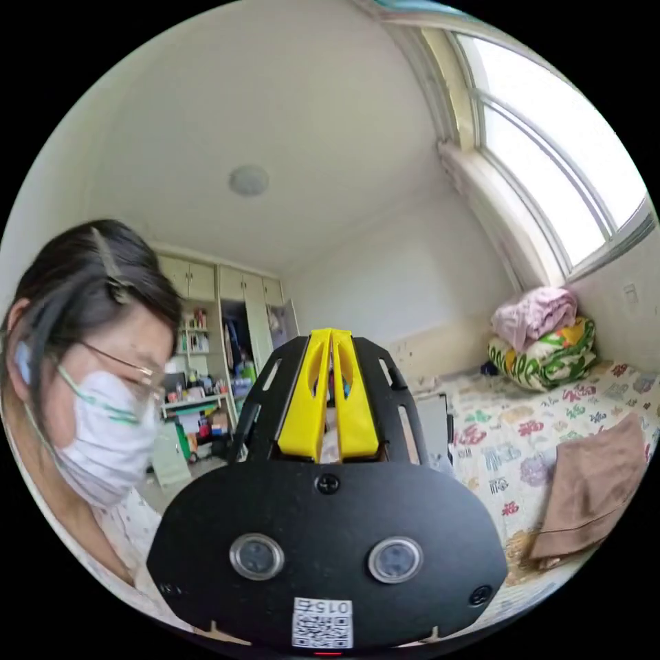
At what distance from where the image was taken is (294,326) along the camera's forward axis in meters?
4.389

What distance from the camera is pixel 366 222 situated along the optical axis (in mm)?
3430

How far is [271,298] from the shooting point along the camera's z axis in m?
4.435

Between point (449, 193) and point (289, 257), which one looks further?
point (289, 257)

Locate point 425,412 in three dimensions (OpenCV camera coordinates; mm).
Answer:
(865, 682, 1575)

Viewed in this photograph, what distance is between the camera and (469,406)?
1.335m

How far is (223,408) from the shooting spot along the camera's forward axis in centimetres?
309.3

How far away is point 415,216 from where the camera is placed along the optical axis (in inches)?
115.46

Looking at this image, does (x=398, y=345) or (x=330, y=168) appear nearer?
(x=330, y=168)

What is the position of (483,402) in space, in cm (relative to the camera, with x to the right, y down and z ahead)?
(130.5, 55.0, 129.8)

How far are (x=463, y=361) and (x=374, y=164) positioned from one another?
3.179 metres

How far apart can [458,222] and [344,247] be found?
222.9cm

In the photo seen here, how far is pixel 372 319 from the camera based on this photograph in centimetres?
335.8

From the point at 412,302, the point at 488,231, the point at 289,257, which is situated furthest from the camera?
the point at 289,257

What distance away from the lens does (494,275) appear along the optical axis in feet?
7.254

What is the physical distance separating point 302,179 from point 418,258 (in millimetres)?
2217

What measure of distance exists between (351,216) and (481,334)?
2997 mm

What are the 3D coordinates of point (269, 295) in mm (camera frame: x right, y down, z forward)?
(-1449, -1005, 4401)

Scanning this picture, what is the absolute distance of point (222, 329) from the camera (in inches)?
130.42

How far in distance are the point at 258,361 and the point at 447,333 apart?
343.9 cm

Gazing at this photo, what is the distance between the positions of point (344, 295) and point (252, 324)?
197.7cm

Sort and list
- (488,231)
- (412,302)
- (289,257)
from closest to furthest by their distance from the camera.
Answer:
(488,231) → (412,302) → (289,257)

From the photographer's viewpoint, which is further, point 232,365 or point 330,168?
point 232,365
